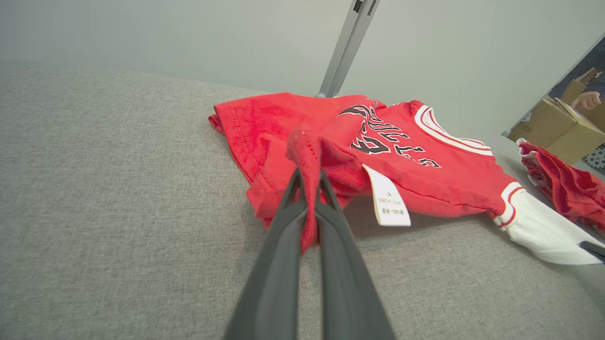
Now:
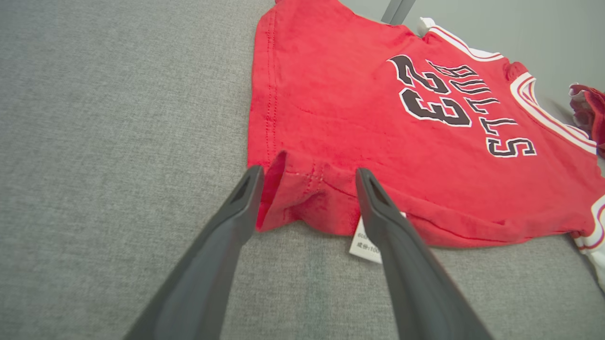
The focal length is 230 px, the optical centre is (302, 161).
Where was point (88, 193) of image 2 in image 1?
out of view
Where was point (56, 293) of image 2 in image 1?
out of view
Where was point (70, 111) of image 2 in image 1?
out of view
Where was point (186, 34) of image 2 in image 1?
[51, 261]
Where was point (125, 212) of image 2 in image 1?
out of view
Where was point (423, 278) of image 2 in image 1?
on the gripper
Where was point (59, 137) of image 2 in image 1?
out of view
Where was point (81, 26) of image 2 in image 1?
out of view
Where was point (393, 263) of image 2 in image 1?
on the gripper
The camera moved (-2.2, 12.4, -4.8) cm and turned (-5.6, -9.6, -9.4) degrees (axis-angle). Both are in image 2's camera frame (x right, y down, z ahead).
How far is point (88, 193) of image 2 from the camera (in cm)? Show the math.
In image 1: out of view, so can't triangulate
Estimated depth ≈ 10.5 cm
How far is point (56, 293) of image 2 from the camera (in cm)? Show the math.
In image 1: out of view, so can't triangulate
Estimated depth ≈ 8.6 cm
